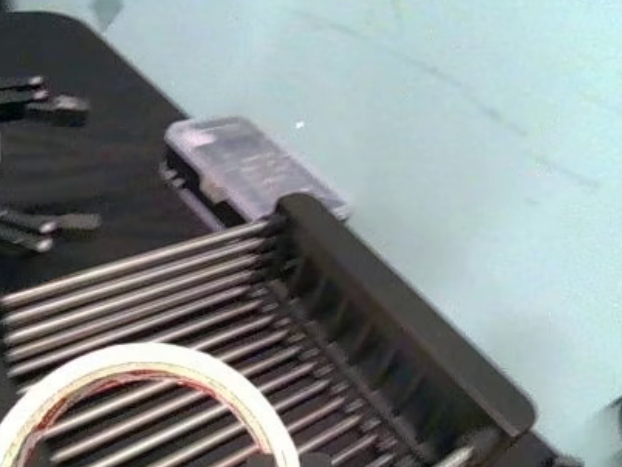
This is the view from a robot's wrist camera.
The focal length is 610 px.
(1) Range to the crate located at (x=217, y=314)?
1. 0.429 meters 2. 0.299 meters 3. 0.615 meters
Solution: 1
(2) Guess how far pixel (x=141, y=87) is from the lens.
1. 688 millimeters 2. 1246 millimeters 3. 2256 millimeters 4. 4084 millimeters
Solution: 1
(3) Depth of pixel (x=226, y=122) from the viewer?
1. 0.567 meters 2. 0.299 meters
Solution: 1
